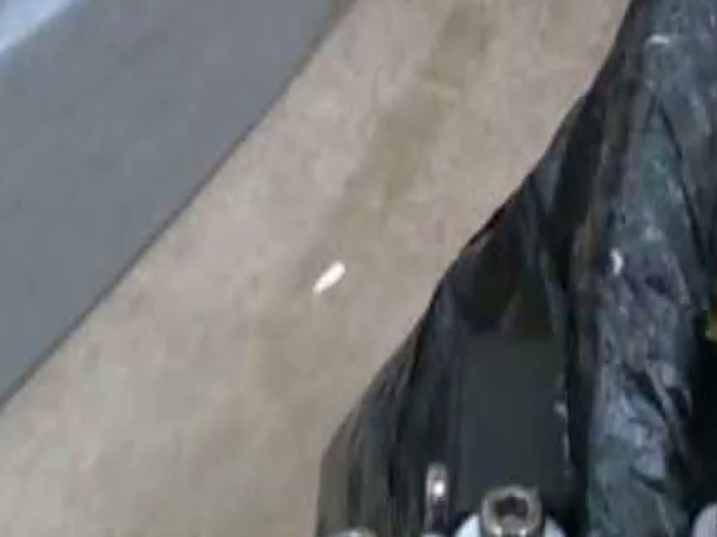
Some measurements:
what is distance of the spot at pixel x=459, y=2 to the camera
0.744 m

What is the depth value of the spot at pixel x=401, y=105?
0.677 m

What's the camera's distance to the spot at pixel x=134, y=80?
0.531 m

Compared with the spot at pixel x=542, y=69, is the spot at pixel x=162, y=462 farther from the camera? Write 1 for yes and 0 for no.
0

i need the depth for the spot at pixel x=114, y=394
0.549 m

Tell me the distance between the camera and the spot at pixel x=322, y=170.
0.642 m

